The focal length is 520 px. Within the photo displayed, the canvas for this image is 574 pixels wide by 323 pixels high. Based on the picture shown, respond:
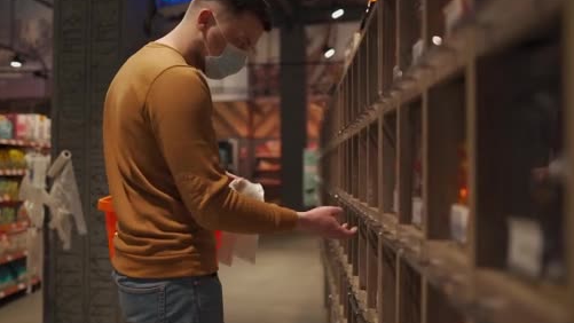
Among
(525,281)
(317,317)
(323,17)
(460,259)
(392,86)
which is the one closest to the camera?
(525,281)

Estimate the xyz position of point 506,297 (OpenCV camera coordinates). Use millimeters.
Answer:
(274, 169, 663)

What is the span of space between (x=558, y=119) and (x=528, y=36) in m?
0.14

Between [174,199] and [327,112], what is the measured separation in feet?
12.4

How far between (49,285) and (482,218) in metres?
3.52

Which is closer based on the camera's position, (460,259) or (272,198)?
(460,259)

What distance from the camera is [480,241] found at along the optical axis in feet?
2.58

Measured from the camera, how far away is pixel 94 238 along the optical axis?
354cm

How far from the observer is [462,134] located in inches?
41.0

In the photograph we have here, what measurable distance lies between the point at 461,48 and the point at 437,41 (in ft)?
1.07

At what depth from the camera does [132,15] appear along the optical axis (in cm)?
357

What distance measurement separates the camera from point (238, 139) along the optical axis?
1484 cm

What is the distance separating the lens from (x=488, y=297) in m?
0.70

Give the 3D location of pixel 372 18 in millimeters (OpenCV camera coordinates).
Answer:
(308, -513, 1877)

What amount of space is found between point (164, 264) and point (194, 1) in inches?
31.5

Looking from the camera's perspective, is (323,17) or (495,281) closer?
(495,281)

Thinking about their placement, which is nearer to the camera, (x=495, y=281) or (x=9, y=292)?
(x=495, y=281)

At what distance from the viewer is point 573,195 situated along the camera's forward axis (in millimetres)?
510

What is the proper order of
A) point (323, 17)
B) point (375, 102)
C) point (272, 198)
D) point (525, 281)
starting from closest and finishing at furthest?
point (525, 281) < point (375, 102) < point (323, 17) < point (272, 198)

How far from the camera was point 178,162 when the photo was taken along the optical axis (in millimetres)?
1358

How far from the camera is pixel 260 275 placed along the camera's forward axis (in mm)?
6617

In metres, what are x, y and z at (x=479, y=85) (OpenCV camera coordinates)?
(0.28, -0.11, 0.77)

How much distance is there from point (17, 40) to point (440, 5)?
11.3 metres
